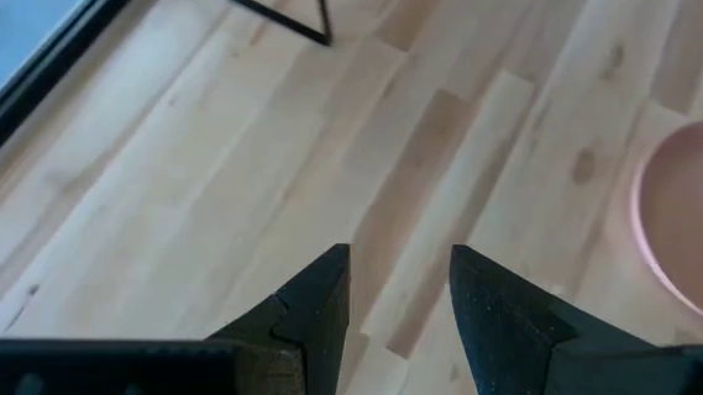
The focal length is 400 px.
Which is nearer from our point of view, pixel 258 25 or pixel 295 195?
pixel 295 195

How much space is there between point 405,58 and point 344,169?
0.13m

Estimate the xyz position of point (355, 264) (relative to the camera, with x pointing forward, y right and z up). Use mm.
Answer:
(338, 3, -57)

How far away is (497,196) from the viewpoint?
1.150 feet

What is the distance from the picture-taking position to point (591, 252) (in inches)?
13.19

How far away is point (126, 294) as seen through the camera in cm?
33.7

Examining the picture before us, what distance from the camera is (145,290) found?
1.105 feet

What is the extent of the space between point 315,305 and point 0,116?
44.0cm

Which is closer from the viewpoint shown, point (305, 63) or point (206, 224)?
point (206, 224)

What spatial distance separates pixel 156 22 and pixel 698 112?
0.54 m

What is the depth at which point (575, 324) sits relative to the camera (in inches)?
2.47

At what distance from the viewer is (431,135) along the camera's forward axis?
368mm

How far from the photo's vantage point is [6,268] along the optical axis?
34.5 centimetres

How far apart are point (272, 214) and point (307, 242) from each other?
0.130ft

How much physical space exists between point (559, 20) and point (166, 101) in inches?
15.75

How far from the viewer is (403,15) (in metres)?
0.40

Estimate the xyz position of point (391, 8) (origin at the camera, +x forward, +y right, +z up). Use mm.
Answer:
(407, 41, 195)

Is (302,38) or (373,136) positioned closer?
(373,136)

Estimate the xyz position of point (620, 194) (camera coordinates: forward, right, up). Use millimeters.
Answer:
(348, 243, 3)

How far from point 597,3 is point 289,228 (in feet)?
1.29

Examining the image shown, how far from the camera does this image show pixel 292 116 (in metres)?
0.38
